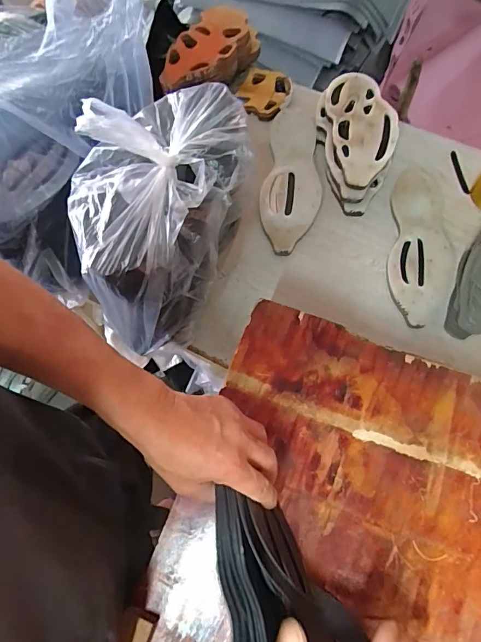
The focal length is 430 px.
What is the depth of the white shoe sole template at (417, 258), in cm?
70.0
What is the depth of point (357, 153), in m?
0.69
